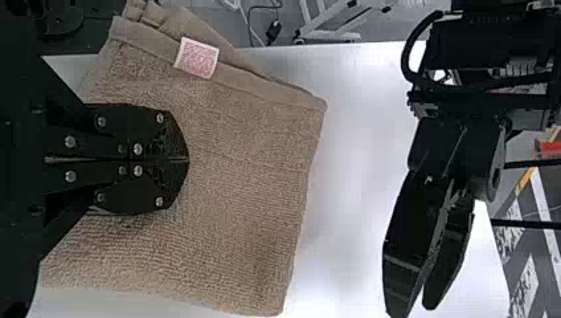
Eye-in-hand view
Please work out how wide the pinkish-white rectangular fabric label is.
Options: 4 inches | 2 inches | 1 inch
1 inch
